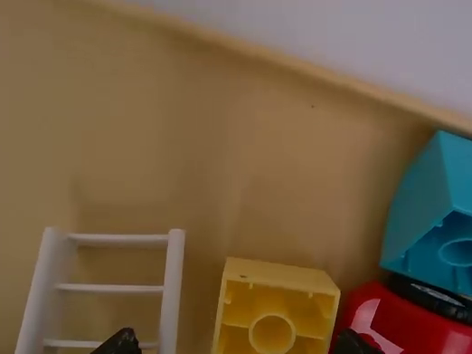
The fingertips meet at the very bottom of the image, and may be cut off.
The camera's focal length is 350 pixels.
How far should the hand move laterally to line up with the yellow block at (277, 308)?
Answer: 1.1 cm to the right
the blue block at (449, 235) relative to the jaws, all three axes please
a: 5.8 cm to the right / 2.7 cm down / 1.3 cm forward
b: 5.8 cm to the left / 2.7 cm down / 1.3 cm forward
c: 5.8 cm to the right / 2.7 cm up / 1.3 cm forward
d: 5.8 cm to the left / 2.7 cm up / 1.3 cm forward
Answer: c
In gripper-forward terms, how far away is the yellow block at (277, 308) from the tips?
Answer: 0.6 cm
